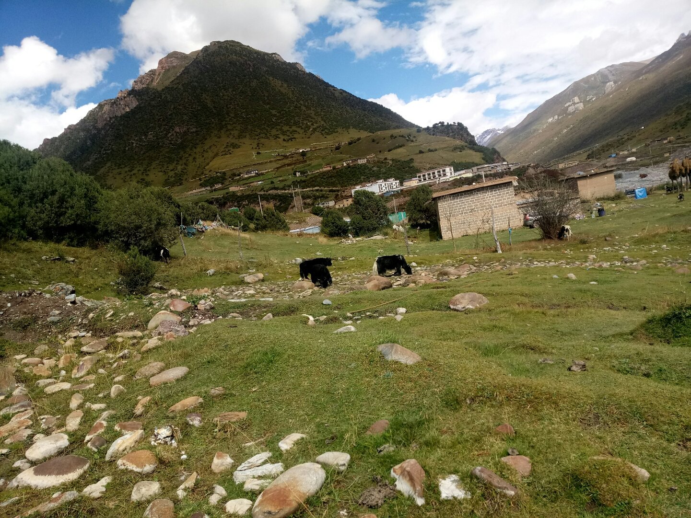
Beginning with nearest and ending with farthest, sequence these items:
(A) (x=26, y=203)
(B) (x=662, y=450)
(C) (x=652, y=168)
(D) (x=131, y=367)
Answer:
(B) (x=662, y=450) < (D) (x=131, y=367) < (A) (x=26, y=203) < (C) (x=652, y=168)

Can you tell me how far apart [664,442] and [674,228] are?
19344mm

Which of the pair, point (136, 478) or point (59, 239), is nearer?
point (136, 478)

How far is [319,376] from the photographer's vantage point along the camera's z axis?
187 inches

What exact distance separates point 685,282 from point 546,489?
10051 mm

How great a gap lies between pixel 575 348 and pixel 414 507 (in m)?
4.23

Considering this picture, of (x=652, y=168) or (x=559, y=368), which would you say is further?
(x=652, y=168)

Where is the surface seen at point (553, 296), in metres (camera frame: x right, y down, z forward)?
(5.26, 0.95, 9.45)

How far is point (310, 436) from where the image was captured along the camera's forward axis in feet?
11.9

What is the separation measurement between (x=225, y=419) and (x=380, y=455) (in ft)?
6.18

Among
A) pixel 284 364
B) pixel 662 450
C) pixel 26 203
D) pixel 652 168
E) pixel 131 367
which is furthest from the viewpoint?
pixel 652 168

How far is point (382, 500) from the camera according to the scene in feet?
8.95

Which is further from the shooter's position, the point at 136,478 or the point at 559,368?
the point at 559,368

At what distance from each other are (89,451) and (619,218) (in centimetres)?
2861

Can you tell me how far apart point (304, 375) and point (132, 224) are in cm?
1842

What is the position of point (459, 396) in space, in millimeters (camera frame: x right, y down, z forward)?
(1207, 1456, 3949)

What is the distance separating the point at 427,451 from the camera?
3.17m

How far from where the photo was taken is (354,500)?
2789mm

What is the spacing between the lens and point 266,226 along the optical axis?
137 ft

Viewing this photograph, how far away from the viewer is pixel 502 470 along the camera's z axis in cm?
282

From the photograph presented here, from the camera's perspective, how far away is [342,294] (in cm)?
1131

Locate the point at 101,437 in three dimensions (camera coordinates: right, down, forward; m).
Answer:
(-2.67, 1.96, 4.09)

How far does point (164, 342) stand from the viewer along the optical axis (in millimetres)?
7285
